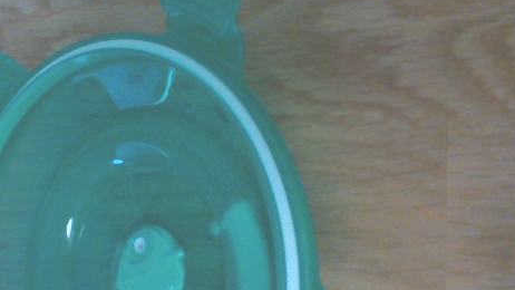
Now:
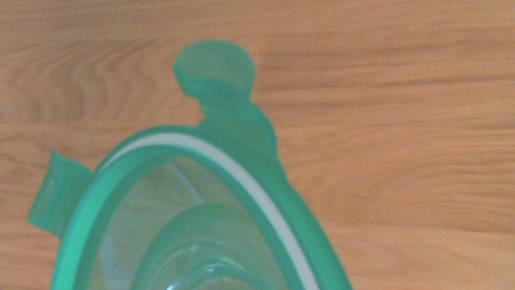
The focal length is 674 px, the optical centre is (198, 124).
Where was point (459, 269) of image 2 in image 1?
out of view
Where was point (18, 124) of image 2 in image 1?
[71, 11]
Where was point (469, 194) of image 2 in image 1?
out of view
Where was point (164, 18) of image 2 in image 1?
out of view
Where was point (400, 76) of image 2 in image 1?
out of view
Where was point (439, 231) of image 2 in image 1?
out of view
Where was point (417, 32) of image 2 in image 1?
out of view
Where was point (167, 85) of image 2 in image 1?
out of view
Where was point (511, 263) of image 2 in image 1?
out of view
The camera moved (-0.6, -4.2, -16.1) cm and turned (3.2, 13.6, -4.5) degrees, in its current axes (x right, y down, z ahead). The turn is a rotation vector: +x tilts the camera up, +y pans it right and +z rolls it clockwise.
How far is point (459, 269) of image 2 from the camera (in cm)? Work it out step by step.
In image 1: out of view, so can't triangulate
Depth ≈ 33.8 cm
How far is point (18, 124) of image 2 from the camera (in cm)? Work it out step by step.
In image 1: (71, 11)
Lens distortion: small
Without the rotation = (71, 11) rotated by (-3.2, -13.6, 4.5) degrees = (-95, 26)
Parallax in x = -95 - 18 = -113 px
Pixels from centre = -95 - 198 = -293 px
Depth = (focal length * move right - pixels from centre * move ahead) / parallax = (674 * (-0.6) - (-293) * (-16.1)) / (-113) = (-404.4 - 4717.3) / (-113) = -5121.7 / (-113) = 45.3 cm
